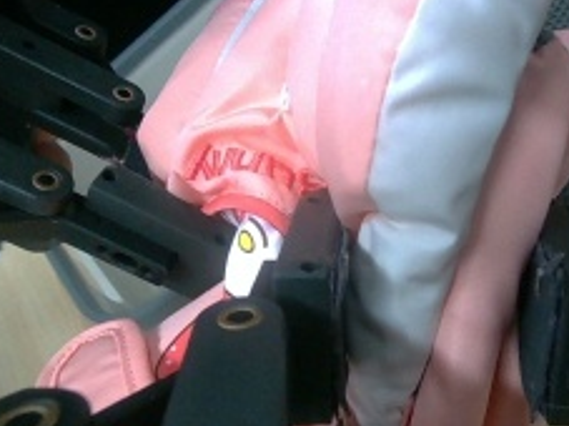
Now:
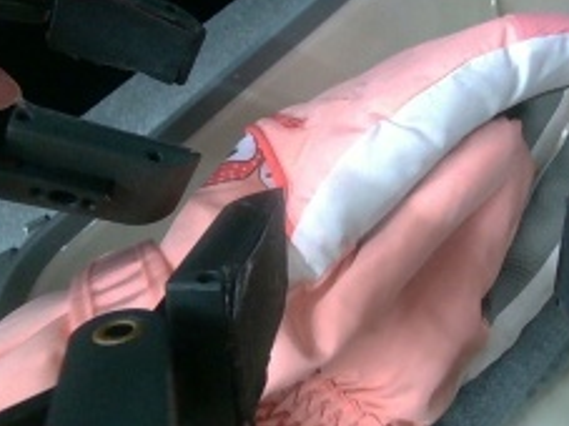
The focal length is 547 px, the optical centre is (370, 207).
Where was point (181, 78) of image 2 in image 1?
moved
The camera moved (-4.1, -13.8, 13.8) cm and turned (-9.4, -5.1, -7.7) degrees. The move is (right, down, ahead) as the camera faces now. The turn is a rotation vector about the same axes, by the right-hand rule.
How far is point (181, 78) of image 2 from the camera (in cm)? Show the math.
Same point in image 1: it moved, so can't triangulate
Depth ≈ 17.9 cm
